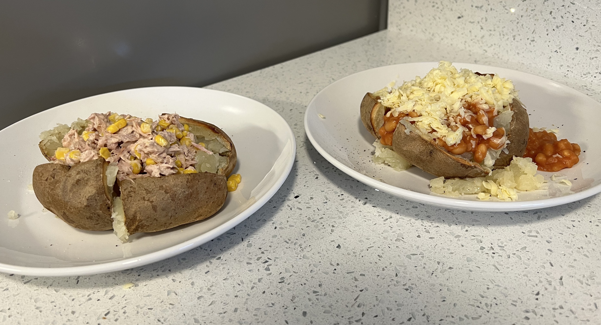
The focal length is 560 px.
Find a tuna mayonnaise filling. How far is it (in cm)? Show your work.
Location: (133, 145)
Edge pixels: (62, 140), (217, 152)
Size in the image = √((217 - 62)² + (152 - 140)²) = 155 px
True size ≈ 12.3 cm
Distance = focal length · true size / size in the image = 560 · 12.3 / 155 = 44.4 cm
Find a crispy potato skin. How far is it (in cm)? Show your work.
Location: (439, 154)
Edge pixels: (365, 127), (524, 151)
Size in the image = √((524 - 365)² + (151 - 127)²) = 161 px
True size ≈ 13.5 cm
Distance = focal length · true size / size in the image = 560 · 13.5 / 161 = 47.0 cm
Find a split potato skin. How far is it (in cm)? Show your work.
Location: (136, 194)
Edge pixels: (36, 196), (226, 187)
Size in the image = √((226 - 36)² + (196 - 187)²) = 190 px
True size ≈ 13.8 cm
Distance = focal length · true size / size in the image = 560 · 13.8 / 190 = 40.7 cm
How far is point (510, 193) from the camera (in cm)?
43.5
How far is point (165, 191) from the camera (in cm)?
41.1
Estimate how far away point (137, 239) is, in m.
0.421
